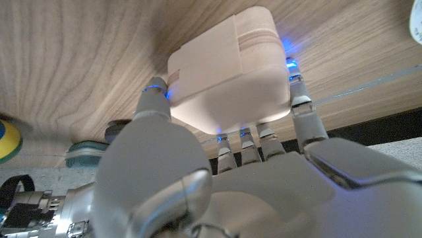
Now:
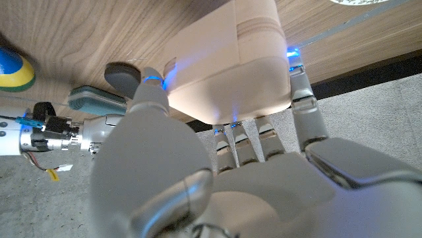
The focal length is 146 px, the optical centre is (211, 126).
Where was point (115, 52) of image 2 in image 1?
[118, 111]
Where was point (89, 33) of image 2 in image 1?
[85, 96]
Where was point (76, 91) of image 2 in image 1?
[76, 147]
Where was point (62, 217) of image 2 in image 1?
out of view
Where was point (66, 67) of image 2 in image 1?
[63, 127]
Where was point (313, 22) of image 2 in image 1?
[374, 68]
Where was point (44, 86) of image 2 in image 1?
[41, 144]
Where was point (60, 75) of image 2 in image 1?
[56, 133]
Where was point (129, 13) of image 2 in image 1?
[135, 73]
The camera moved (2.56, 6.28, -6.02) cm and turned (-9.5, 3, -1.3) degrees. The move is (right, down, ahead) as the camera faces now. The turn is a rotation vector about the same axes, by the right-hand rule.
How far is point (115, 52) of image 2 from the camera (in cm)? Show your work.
Same point in image 1: (118, 111)
Lens distortion: small, but non-square pixels can throw off triangulation
Depth by eye ~ 25.9 cm
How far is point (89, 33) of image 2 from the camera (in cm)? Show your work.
Same point in image 1: (85, 96)
Lens distortion: small, but non-square pixels can throw off triangulation
Depth by eye ~ 21.6 cm
